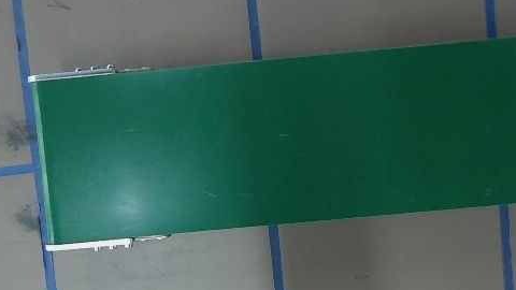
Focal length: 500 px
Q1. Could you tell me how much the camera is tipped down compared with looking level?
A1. Approx. 88 degrees.

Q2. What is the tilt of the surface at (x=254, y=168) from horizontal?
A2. Approx. 2 degrees.

